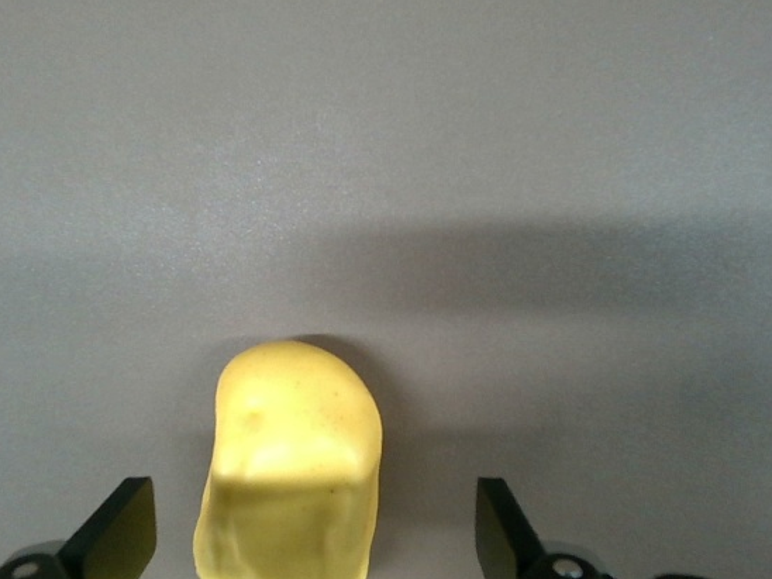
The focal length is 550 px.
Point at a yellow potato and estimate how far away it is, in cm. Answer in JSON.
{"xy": [285, 526], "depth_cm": 14.9}
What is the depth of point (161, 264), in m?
0.190
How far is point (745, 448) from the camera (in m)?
0.174
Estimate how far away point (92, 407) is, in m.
0.197
